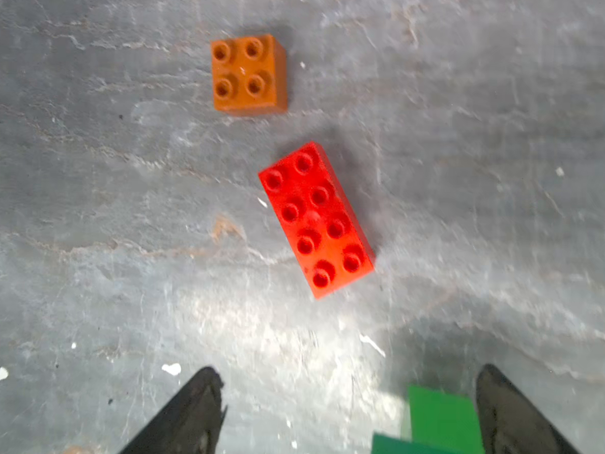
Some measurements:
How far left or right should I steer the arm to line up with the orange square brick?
50 mm left

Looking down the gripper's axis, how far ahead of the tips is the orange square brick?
110 mm

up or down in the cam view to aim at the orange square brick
Up

